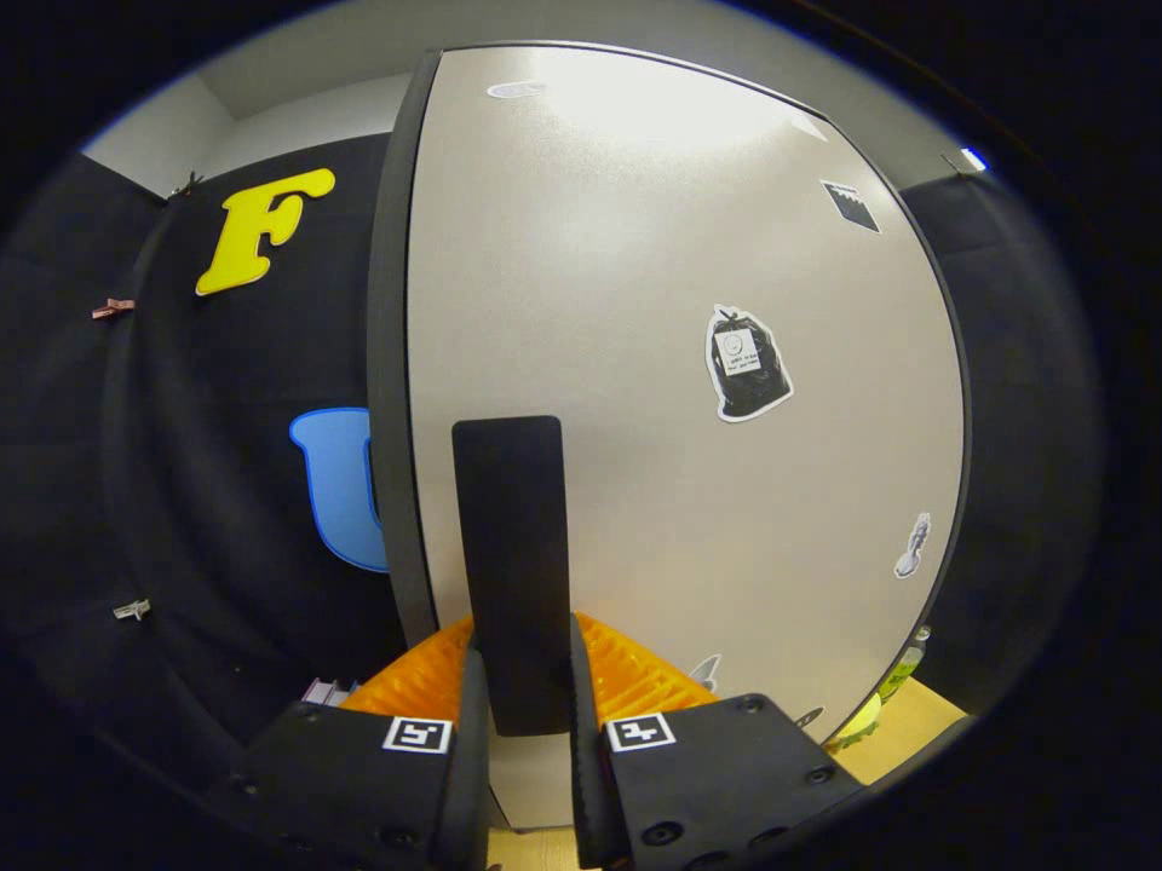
the door handle measured width	27 mm.
the door handle depth value	104 mm.
